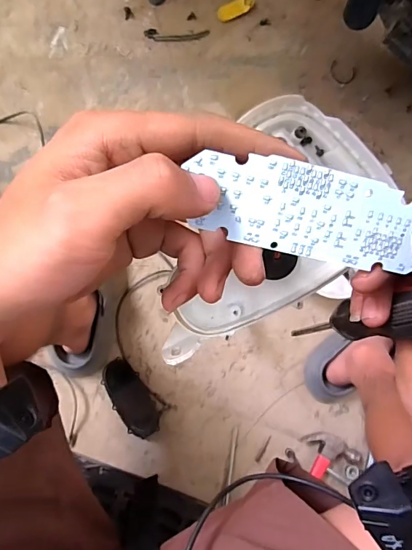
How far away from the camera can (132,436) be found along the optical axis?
66.6cm

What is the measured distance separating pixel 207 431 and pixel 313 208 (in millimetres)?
596

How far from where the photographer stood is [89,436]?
66.0 centimetres

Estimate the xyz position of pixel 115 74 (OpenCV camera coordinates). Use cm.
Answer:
(-16.1, -35.5, 73.6)

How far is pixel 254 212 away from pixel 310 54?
0.750 m

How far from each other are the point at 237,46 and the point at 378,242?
722 millimetres

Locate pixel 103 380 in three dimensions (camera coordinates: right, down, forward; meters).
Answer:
(-0.166, 0.171, 0.668)

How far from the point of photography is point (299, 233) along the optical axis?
0.568 ft

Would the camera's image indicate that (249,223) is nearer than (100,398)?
Yes

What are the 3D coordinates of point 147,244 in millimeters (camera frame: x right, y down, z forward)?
(-29, -15, 204)

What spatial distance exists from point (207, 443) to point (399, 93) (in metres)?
0.738

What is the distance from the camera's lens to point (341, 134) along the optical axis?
746 mm

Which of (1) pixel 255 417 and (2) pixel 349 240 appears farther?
(1) pixel 255 417

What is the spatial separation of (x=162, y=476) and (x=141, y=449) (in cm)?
5.5

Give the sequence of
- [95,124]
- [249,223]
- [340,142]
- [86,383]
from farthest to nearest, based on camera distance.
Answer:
[340,142]
[86,383]
[249,223]
[95,124]

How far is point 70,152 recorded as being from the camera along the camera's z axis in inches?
5.75

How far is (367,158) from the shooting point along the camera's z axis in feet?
2.430

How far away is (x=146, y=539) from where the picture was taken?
1.341 ft

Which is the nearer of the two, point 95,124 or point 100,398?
point 95,124

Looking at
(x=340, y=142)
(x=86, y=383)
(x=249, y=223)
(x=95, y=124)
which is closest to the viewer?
(x=95, y=124)

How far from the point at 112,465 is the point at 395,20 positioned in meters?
0.788

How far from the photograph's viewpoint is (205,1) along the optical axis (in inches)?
30.36

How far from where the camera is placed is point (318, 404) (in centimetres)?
71.8
